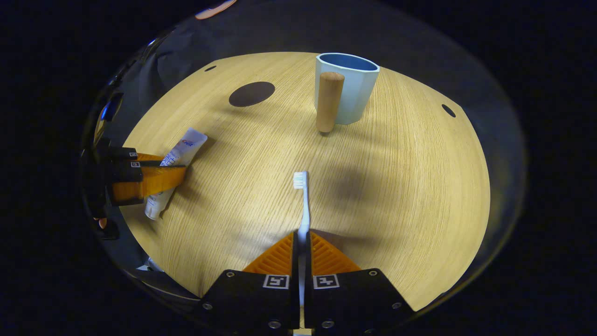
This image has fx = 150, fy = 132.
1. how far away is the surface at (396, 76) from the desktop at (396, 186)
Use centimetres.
38.3 cm
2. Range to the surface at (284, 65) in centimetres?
29.4 cm
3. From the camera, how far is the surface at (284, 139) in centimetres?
20.0 cm
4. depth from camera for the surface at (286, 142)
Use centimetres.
19.9 cm
